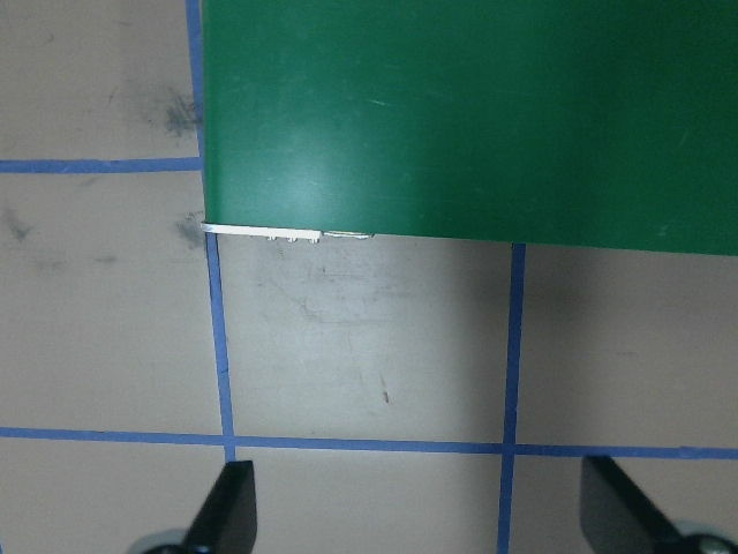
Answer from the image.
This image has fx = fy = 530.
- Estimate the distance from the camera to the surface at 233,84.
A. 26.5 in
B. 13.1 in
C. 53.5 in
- B
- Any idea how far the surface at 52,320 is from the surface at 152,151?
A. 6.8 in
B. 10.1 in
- A
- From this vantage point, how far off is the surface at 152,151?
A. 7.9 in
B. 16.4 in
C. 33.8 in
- B
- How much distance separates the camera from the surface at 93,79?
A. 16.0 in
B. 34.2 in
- A
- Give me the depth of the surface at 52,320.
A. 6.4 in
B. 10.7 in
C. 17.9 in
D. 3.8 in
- C
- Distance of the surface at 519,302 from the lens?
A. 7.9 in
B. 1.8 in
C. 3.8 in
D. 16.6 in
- D
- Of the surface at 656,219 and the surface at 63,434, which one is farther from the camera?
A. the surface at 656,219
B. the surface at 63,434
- B
